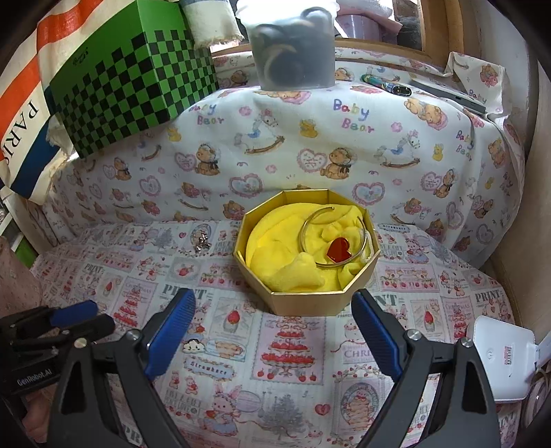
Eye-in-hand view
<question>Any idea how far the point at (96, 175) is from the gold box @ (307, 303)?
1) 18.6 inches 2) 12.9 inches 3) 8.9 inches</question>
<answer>2</answer>
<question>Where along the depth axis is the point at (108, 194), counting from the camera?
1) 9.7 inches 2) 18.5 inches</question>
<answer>1</answer>
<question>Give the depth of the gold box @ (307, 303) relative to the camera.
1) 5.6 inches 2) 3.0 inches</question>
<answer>1</answer>
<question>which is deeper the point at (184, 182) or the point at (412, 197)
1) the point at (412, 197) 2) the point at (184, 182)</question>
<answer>2</answer>
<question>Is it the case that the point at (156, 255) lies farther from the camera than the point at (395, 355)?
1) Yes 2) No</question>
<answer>1</answer>
